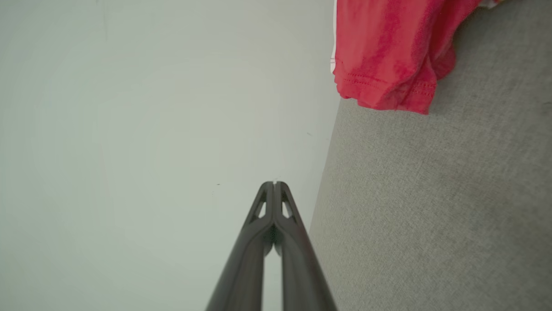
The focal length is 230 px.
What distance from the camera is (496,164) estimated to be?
133 mm

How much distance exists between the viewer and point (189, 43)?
0.467 meters

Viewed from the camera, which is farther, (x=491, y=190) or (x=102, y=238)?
(x=102, y=238)

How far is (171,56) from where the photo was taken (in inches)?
18.45

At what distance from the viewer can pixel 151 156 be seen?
20.50 inches

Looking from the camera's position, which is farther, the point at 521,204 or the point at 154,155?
the point at 154,155

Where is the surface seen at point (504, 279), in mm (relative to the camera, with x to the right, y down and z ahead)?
(130, 71, 121)

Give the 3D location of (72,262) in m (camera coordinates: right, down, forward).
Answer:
(-0.545, 0.288, 0.583)

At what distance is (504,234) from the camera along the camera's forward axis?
0.124m

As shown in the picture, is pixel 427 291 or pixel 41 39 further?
pixel 41 39

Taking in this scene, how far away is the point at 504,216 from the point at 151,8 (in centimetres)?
59.7

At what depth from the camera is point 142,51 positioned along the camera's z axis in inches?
18.02

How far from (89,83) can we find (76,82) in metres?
0.027

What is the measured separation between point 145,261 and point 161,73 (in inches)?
19.24

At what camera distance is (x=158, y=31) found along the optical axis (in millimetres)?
453

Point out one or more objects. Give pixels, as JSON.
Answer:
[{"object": "garment", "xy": [387, 42]}]

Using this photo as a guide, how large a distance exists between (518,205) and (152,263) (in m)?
0.726

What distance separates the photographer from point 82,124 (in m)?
0.486
